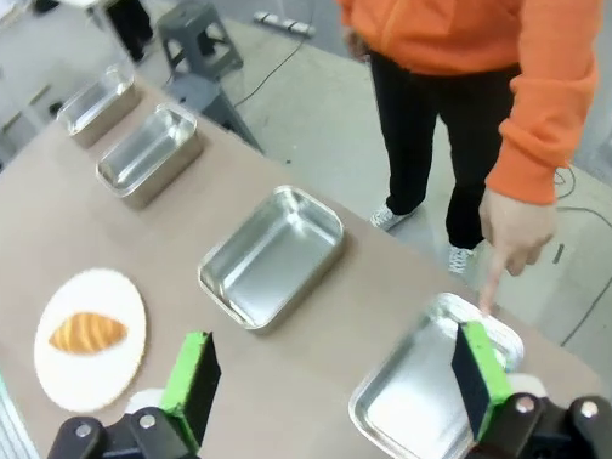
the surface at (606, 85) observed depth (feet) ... 5.6
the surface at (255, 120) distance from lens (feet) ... 6.9
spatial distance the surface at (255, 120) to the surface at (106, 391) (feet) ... 5.7
